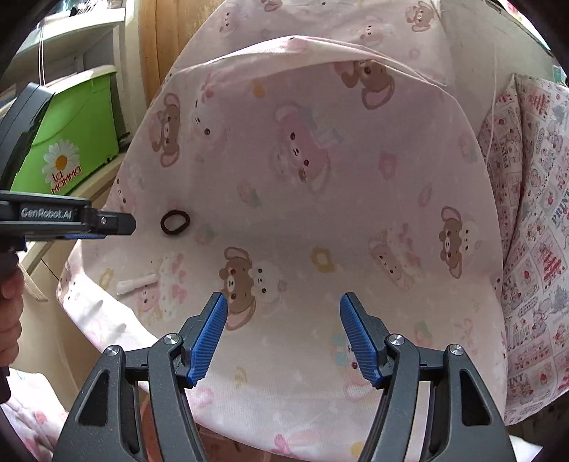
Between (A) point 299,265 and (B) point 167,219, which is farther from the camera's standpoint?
(B) point 167,219

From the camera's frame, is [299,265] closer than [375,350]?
No

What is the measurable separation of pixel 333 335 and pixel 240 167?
19.3cm

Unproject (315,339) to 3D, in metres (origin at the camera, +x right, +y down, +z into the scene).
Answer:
(0.026, 0.085, 0.169)

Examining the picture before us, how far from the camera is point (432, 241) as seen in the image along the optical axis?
22.5 cm

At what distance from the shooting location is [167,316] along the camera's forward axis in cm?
17.9

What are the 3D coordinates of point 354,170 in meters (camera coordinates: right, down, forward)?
(0.066, -0.065, 0.191)

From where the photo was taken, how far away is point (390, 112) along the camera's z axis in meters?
0.147

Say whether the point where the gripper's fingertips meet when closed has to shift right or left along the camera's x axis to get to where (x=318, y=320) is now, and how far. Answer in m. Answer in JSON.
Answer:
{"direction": "right", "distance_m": 0.029}

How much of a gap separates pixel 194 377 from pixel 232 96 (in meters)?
0.218

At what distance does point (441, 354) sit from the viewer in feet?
0.210

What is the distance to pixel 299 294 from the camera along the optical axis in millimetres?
203

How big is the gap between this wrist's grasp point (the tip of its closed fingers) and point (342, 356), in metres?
0.081

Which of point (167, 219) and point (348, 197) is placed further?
point (167, 219)

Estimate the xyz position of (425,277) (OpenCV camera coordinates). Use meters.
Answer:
(0.164, 0.044, 0.213)

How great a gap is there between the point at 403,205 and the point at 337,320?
13.6cm

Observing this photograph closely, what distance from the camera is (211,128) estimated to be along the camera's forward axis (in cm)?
19.0

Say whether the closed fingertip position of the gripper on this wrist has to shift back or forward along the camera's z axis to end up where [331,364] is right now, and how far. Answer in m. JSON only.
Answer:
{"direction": "forward", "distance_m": 0.024}

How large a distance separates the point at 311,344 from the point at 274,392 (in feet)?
0.168

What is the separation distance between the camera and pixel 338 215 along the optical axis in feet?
0.737

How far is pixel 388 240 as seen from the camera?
23.5cm

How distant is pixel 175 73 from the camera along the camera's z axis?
0.194 metres

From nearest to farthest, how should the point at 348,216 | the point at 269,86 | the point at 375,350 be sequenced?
the point at 375,350, the point at 269,86, the point at 348,216

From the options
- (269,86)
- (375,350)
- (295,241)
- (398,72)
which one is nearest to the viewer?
(375,350)

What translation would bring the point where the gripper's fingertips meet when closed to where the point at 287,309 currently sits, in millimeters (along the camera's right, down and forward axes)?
(2, 27, 62)

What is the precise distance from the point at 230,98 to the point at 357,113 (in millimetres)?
119

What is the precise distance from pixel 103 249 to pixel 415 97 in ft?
1.308
